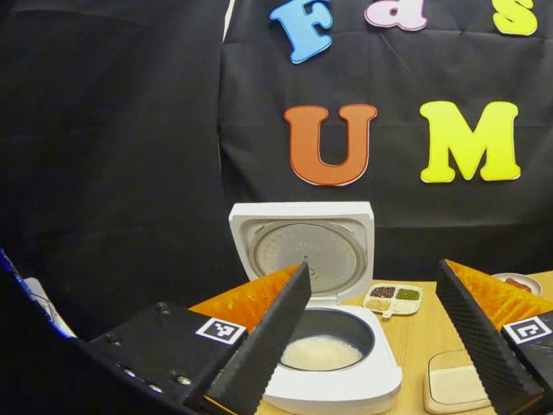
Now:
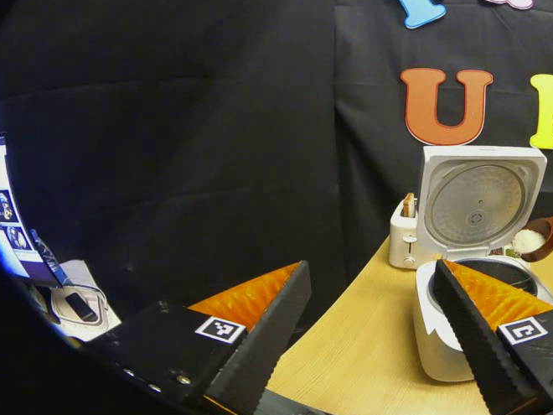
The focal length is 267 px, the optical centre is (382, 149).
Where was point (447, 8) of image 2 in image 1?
[334, 38]
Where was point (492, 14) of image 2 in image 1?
[380, 40]
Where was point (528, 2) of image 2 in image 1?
[421, 21]
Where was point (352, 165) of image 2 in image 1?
hidden
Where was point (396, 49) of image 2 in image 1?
[281, 87]
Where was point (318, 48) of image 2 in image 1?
[205, 89]
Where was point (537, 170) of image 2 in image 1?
[364, 227]
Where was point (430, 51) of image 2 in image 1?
[314, 86]
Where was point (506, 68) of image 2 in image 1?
[393, 98]
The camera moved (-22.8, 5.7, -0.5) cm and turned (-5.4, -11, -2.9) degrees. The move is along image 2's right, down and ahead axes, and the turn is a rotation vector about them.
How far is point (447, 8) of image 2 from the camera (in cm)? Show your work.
Match in image 1: (334, 38)
Lens distortion: too large to triangulate
Depth ≈ 84.2 cm
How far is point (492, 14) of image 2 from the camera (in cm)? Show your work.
Match in image 1: (380, 40)
Lens distortion: too large to triangulate
Depth ≈ 80.2 cm
